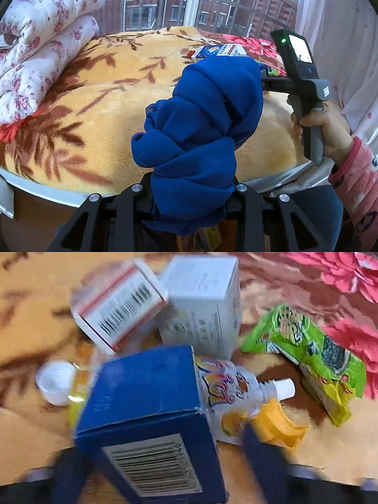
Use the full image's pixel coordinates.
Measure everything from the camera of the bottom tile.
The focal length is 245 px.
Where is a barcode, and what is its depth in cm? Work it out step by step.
Position in the image: (121, 308)
Opposite edges: (104, 331), (148, 286)
Apparent size = √((148 − 104)² + (331 − 286)²) = 63 px
True size ≈ 3.5 cm
Distance = focal length × true size / apparent size = 245 × 3.5 / 63 = 13.6 cm
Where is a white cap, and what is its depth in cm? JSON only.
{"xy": [56, 381], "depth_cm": 16.6}
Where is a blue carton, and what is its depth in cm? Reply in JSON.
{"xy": [154, 430], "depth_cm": 7.8}
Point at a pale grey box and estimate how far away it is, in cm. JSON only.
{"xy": [202, 303], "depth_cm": 16.2}
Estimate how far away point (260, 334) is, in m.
0.227
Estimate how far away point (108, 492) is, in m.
0.118
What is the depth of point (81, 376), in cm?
14.0
